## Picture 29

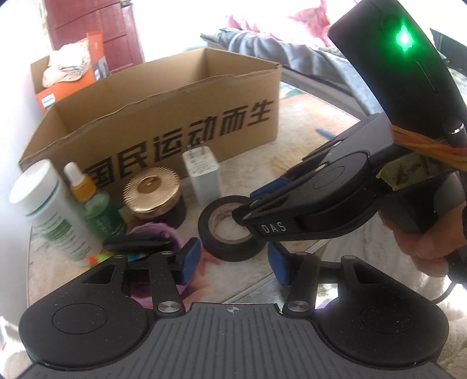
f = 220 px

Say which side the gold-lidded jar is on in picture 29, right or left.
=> left
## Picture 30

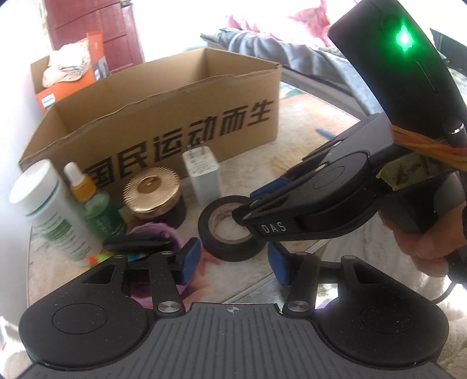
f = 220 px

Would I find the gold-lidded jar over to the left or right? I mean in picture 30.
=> left
